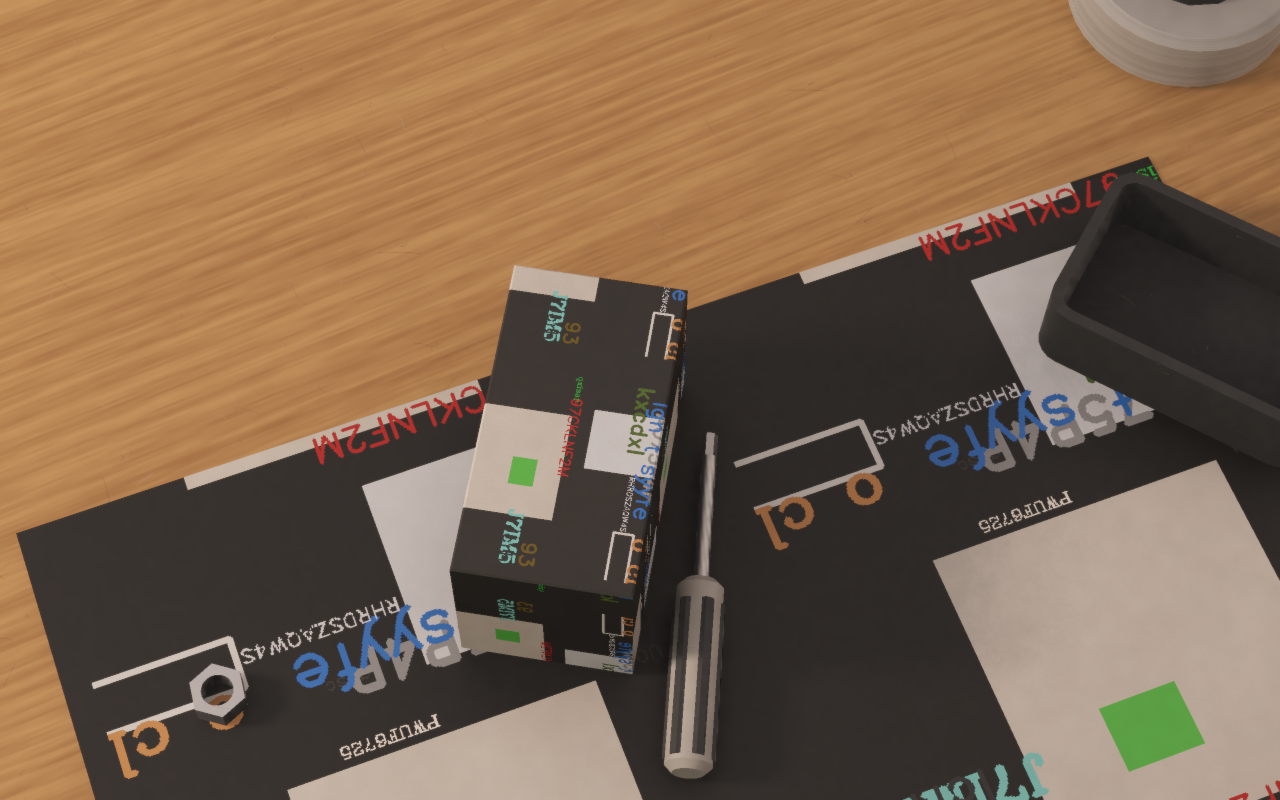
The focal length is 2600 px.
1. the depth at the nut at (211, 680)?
991 mm
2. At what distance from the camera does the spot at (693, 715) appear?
972 mm
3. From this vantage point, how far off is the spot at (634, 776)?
982 mm
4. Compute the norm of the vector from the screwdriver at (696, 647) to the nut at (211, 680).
185 mm
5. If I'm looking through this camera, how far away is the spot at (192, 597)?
1013 mm
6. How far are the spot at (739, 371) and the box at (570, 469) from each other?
130 mm
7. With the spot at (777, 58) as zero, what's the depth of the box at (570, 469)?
-175 mm
